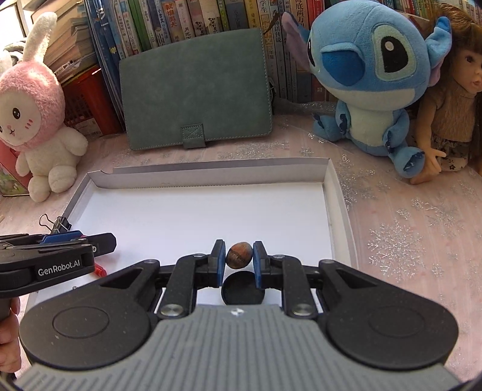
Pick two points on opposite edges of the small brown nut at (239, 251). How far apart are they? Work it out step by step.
Real size ≈ 1.6 cm
Edge pixels: (239, 242), (239, 269)
Size in pixels = 269 − 242 = 27 px
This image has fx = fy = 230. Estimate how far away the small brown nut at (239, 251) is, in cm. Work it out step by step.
Depth = focal length × real size / size in pixels = 230 × 1.6 / 27 = 13.6 cm
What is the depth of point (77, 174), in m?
0.316
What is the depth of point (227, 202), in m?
0.227
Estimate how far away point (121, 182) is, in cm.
25.9
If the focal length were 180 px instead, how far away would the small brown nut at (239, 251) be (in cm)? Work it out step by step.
Depth = focal length × real size / size in pixels = 180 × 1.6 / 27 = 10.7 cm
